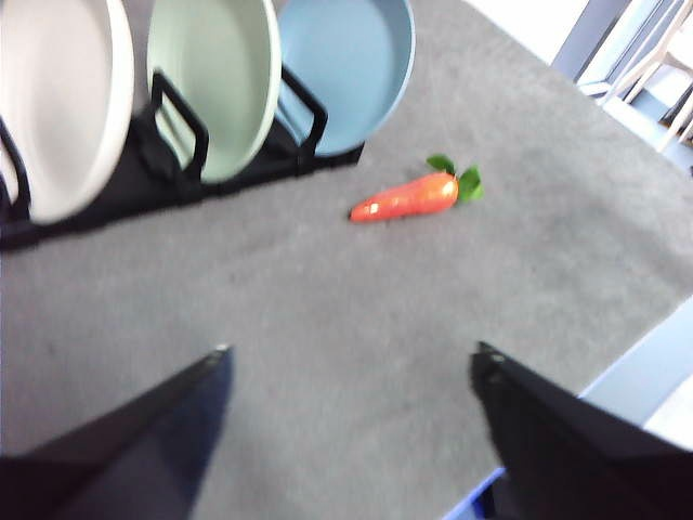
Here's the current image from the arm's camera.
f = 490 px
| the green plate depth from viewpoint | 49.2 cm |
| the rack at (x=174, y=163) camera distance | 49.2 cm |
